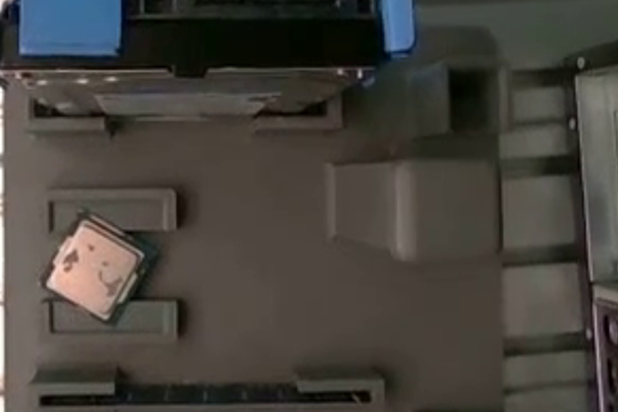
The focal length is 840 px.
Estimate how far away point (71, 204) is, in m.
0.358
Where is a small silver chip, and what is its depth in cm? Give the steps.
Position in the image: (94, 272)
Edges: (59, 246), (134, 287)
Apparent size = √((134 − 59)² + (287 − 246)²) = 85 px
Physical size ≈ 3.6 cm
Depth = focal length × physical size / apparent size = 840 × 3.6 / 85 = 35.6 cm
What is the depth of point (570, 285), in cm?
37.6
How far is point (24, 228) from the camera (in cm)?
36.3
